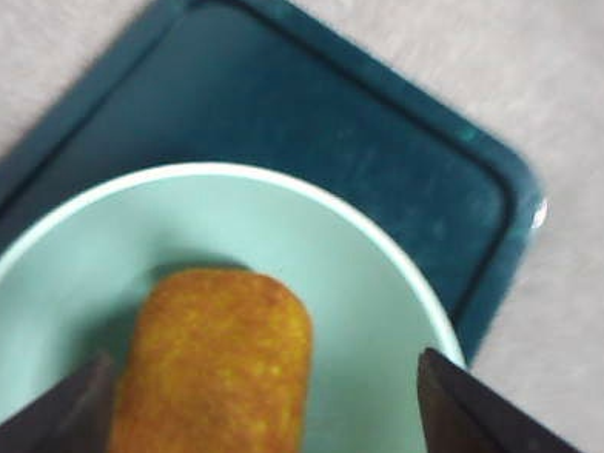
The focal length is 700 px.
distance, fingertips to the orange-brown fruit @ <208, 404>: 2 in
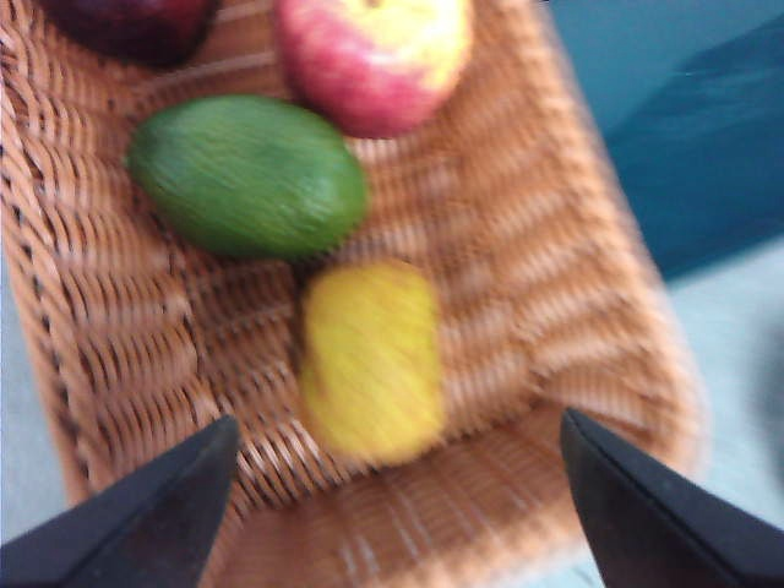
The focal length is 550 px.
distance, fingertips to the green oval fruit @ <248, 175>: 4 in
